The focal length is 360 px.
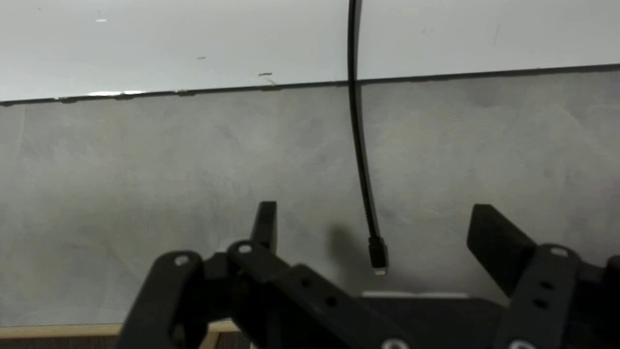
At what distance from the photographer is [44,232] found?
0.721ft

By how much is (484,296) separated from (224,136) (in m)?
0.19

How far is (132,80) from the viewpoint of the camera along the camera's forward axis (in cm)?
20.1

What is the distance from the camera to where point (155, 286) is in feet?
0.31

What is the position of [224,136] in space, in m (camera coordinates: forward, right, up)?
(0.210, -0.051, 0.024)

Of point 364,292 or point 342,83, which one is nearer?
point 342,83

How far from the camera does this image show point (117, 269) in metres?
0.22

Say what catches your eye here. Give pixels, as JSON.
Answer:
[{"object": "cable", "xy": [357, 133]}]

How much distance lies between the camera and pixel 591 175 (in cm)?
21.5

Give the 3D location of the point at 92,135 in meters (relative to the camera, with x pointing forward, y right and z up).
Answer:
(0.209, -0.128, 0.024)

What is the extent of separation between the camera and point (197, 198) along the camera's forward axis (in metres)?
0.22

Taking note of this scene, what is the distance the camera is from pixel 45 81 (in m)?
0.20

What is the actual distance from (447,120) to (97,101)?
0.20 meters

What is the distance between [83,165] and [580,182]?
299 mm

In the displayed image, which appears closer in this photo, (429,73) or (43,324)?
(429,73)

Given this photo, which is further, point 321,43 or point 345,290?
point 345,290

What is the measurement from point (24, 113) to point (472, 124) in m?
0.26

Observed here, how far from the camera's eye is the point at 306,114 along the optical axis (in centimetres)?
20.8
